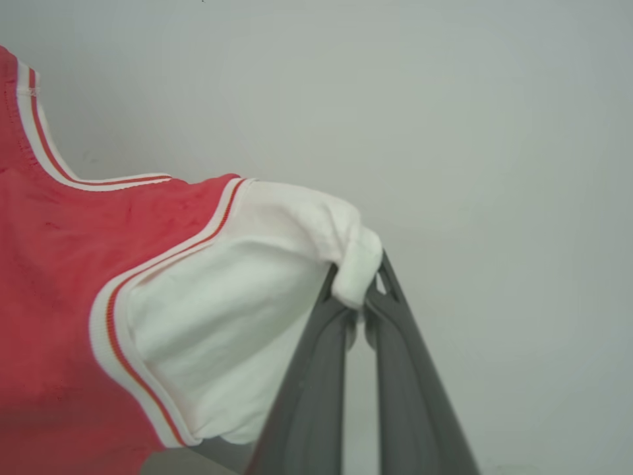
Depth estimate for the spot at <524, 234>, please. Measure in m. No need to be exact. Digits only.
0.33
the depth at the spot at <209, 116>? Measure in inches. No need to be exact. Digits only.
14
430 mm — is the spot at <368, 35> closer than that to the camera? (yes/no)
yes
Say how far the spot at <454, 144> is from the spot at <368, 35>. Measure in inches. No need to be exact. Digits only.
5
